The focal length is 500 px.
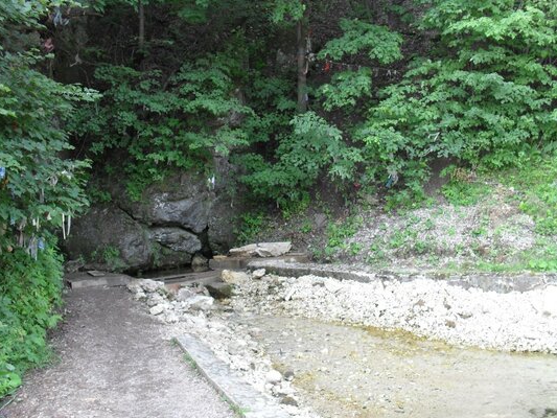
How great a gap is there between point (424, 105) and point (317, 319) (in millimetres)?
5905

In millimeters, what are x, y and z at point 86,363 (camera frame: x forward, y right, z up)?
(5556, -2096, -1681)

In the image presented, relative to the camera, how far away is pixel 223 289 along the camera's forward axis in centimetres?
1013

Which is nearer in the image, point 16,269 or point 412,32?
point 16,269

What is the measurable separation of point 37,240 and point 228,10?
9.57 meters

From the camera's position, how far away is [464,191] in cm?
1153

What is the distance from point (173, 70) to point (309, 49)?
3.68 metres

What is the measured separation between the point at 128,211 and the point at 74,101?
2858 mm

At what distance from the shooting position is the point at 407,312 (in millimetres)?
8291

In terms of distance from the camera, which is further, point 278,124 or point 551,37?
point 278,124

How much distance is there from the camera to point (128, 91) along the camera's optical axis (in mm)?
11704

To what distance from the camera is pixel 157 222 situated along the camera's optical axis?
1243 centimetres

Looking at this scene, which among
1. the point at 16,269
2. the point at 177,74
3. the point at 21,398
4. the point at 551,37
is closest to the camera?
the point at 21,398

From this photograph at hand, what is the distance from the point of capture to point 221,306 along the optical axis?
31.0 feet

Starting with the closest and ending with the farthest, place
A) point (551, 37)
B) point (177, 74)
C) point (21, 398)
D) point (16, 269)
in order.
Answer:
point (21, 398), point (16, 269), point (551, 37), point (177, 74)

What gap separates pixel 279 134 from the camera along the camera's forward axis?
546 inches

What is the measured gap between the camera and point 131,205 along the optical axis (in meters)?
12.4

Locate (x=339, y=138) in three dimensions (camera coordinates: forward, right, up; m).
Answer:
(11.54, 1.39, 1.62)

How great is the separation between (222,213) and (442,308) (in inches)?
266

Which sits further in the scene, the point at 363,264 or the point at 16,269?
the point at 363,264

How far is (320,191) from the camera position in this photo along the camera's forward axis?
530 inches

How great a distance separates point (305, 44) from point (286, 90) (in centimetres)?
132

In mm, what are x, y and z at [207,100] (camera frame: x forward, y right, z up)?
(11868, -1663, 2535)
